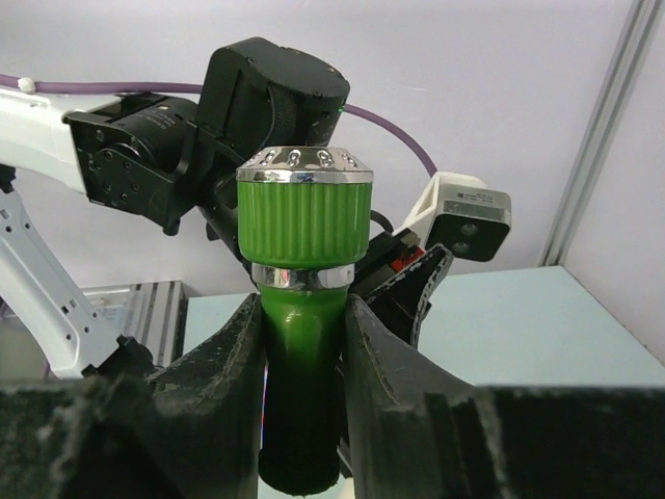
Input: Checking: how far is the surface at [58, 206] from my camera right now? I need it in cm.
Output: 68.3 cm.
Input: Calculate the distance from the surface at [58, 206] to the surface at [200, 126]. I need it in cm.
Output: 57.4 cm.
Input: Which has more distance from the camera: the surface at [200, 126] or the surface at [569, 126]?
Output: The surface at [569, 126].
Input: If I drew a straight line from the surface at [409, 94] to the surface at [131, 49], how long would it be? I need it in cm.
Output: 40.2 cm.
Input: Compare the surface at [287, 51] with the surface at [409, 94]: which one is closer to the camera?
Output: The surface at [287, 51].
